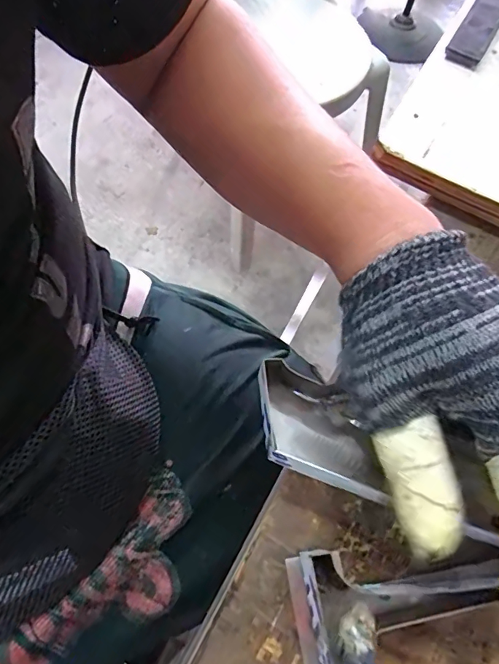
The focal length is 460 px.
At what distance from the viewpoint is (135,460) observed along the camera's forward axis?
35.2 cm

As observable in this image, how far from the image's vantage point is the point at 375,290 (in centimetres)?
20.7

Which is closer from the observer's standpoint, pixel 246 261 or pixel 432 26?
pixel 246 261

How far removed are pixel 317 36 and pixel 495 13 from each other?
800 millimetres

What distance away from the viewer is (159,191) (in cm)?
128.9

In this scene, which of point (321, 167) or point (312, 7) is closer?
point (321, 167)

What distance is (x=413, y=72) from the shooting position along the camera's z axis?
1.516 m

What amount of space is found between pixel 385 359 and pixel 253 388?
0.733 feet

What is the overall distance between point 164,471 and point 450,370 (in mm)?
269

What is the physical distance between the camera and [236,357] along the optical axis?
0.413 m

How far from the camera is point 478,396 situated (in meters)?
0.181

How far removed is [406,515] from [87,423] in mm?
217

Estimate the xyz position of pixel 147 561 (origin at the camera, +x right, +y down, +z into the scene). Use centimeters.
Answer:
(-8.0, 17.8, 37.3)

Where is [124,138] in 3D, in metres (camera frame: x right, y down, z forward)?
(-0.373, -0.579, 1.327)

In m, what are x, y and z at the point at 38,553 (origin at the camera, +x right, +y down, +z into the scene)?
(-0.140, 0.145, 0.313)

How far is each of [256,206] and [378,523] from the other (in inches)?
7.29

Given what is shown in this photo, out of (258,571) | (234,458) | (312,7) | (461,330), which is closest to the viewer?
(461,330)

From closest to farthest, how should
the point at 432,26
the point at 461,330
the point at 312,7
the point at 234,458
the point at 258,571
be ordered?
the point at 461,330, the point at 258,571, the point at 234,458, the point at 312,7, the point at 432,26

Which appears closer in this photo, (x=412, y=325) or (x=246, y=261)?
(x=412, y=325)

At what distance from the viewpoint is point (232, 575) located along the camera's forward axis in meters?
0.222

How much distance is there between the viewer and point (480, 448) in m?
0.187

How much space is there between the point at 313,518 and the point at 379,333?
0.099 metres

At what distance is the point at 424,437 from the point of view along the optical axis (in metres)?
0.191
